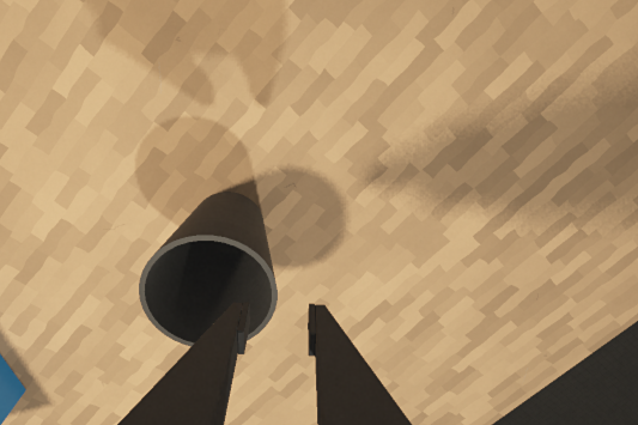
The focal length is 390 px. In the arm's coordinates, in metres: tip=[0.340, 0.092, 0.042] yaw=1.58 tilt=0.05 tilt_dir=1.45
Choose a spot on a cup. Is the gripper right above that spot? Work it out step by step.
Cup: at (211, 269)
Where the gripper would land: (280, 192)
Gap right in the image ≈ -0.046 m
Gap up in the image ≈ -0.049 m
Image right, in the arm's axes = (cos(yaw), sin(yaw)) = (cos(1.58), sin(1.58)) = (-0.009, 1.000)
Image up, in the arm's axes = (-sin(yaw), cos(yaw)) = (-1.000, -0.009)
Move = gap right × image right + gap up × image up = -0.046 × (-0.009, 1.000) + (-0.049) × (-1.000, -0.009) = (0.049, -0.046) m
New position = tip + move = (0.340, 0.092) + (0.049, -0.046) = (0.389, 0.046) m
Distance to move = √(0.049² + (-0.046)²) = 0.067 m
Lined up (within 0.02 m)? 0.067 ≥ 0.02, so no
